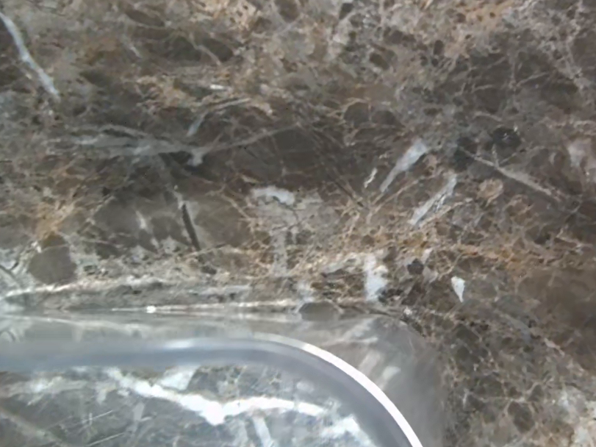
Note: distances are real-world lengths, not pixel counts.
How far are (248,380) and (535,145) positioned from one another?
13.3 centimetres

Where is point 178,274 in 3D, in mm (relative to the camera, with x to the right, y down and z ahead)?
(-40, 18, 196)

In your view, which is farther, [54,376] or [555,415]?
[54,376]

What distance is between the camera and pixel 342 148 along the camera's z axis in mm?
188

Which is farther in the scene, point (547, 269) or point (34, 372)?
point (34, 372)

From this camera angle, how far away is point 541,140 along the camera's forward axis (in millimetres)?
172

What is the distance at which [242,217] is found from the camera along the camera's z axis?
7.60 inches

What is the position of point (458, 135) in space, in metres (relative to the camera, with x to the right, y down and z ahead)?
(0.060, -0.031, 0.179)

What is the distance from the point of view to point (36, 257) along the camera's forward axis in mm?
207

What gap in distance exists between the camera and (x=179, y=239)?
19.7cm

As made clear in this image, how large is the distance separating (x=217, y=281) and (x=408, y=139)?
8.5 centimetres

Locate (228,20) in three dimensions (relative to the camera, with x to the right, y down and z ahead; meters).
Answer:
(-0.023, -0.071, 0.204)

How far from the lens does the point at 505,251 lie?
0.170 metres

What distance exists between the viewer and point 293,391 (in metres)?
0.181

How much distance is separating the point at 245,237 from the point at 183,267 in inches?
0.96

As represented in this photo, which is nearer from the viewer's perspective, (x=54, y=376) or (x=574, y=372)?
(x=574, y=372)

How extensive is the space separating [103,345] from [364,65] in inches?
5.24

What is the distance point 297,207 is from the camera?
0.189 meters

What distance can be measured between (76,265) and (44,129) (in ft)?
0.160

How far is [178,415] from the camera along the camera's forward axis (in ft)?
0.620

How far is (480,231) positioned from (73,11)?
17.1cm
